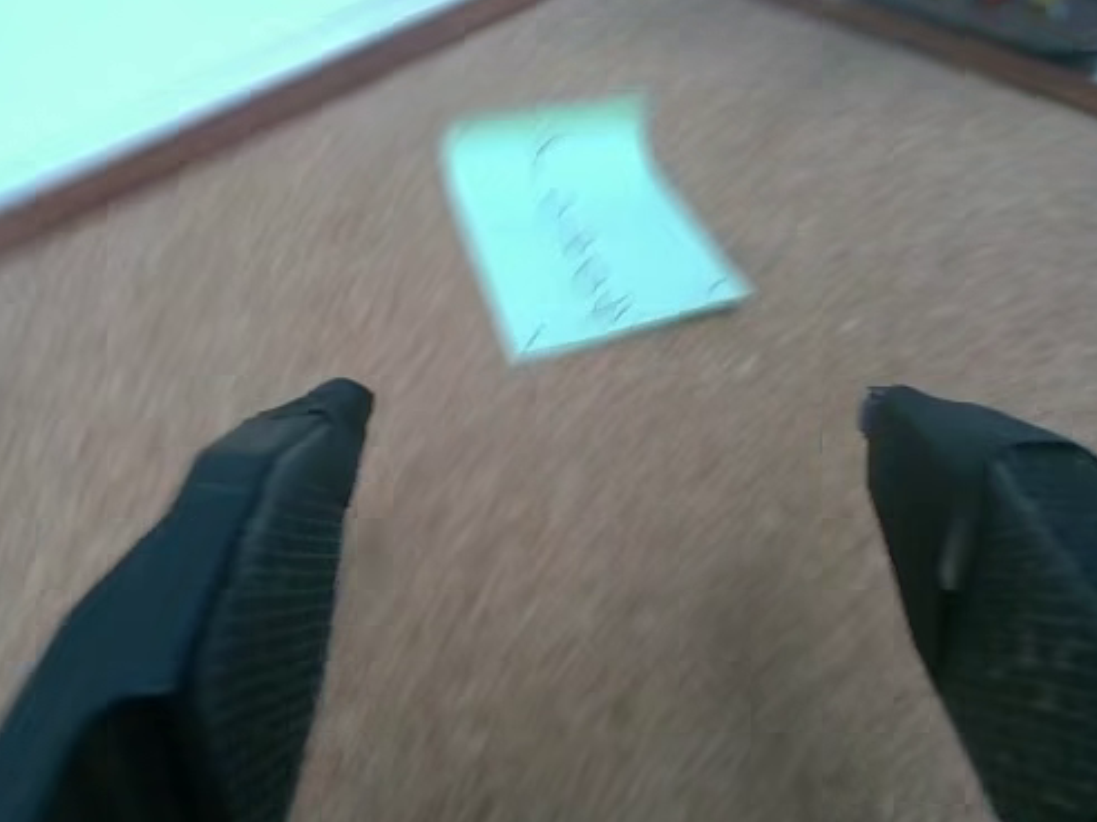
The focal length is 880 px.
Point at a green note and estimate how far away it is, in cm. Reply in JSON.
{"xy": [588, 251], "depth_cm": 20.8}
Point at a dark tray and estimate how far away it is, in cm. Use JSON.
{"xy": [1080, 36], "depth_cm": 28.2}
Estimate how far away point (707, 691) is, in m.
0.132
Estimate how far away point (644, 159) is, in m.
0.237
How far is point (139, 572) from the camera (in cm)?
6.5
